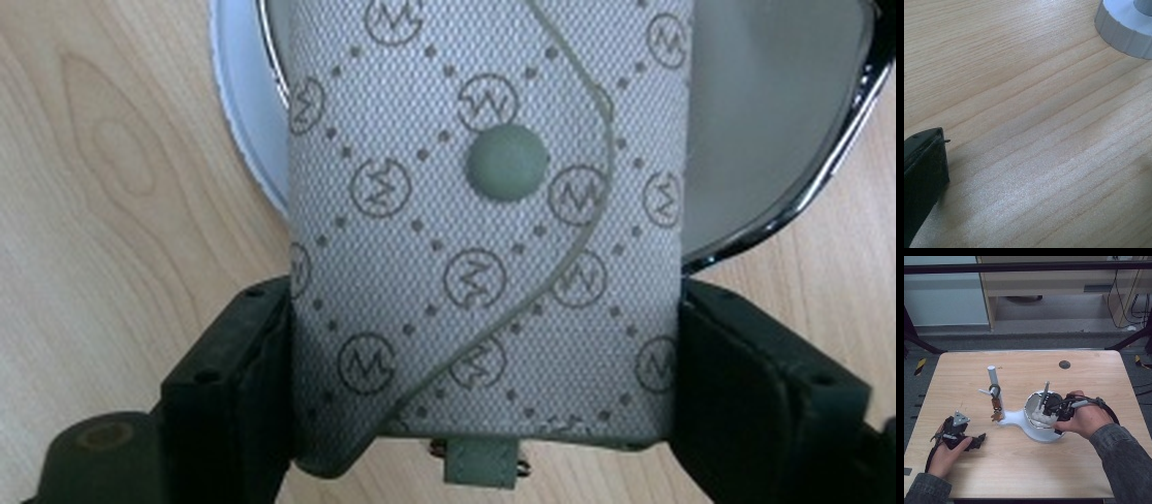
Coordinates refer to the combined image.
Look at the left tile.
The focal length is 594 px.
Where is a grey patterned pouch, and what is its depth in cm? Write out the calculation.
Location: (486, 197)
Endpoints: (292, 213), (682, 213)
Apparent size = 682 − 292 = 390 px
Actual size ≈ 5.4 cm
Depth = focal length × actual size ÷ apparent size = 594 × 5.4 ÷ 390 = 8.2 cm
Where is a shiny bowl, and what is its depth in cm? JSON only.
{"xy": [851, 129], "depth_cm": 11.5}
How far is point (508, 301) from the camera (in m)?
0.081
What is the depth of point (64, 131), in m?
0.175
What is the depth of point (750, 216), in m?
0.124
